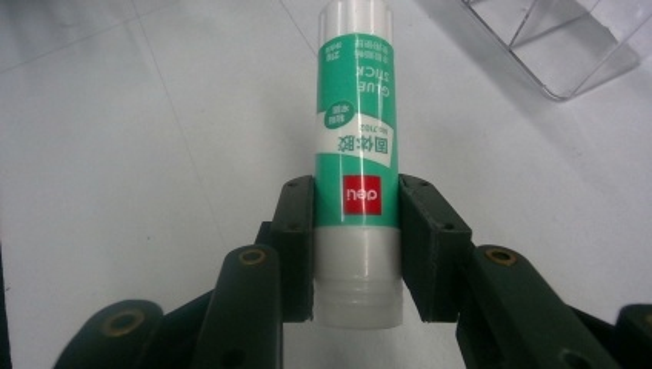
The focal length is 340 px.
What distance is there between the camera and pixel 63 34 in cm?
22.9

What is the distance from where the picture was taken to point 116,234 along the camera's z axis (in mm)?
172

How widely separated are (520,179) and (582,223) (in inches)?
1.28

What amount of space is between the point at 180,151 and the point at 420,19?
0.545ft

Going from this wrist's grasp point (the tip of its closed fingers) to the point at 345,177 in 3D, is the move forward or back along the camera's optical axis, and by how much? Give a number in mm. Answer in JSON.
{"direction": "back", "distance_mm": 34}

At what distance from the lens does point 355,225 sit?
0.076m

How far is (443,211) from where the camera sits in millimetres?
75

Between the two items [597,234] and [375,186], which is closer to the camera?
[375,186]

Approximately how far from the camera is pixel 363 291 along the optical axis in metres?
0.074

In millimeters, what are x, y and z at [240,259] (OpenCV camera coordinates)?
(-16, 15, 65)

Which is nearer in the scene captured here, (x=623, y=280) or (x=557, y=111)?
(x=623, y=280)

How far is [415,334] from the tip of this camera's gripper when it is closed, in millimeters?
73

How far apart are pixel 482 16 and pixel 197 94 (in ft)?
0.588

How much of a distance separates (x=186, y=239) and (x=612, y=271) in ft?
0.648

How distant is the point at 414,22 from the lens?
20.8 centimetres

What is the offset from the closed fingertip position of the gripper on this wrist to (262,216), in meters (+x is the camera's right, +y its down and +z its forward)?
(-0.041, 0.010, 0.057)

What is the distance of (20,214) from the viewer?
0.593 ft

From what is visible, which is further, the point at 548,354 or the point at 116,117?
the point at 116,117

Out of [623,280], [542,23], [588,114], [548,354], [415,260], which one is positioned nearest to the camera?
[548,354]

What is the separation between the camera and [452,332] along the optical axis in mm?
143

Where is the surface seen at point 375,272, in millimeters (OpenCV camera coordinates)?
(11, 20, 75)

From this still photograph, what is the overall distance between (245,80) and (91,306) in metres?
0.144

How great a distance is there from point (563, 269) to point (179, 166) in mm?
196

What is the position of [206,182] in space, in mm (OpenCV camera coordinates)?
(-64, -1, 179)

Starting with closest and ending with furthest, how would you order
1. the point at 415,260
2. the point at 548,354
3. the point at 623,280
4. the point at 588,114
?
the point at 548,354 → the point at 415,260 → the point at 623,280 → the point at 588,114

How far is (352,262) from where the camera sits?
0.246ft

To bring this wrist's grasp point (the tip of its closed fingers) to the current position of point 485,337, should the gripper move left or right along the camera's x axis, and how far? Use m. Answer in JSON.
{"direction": "right", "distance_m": 0.020}
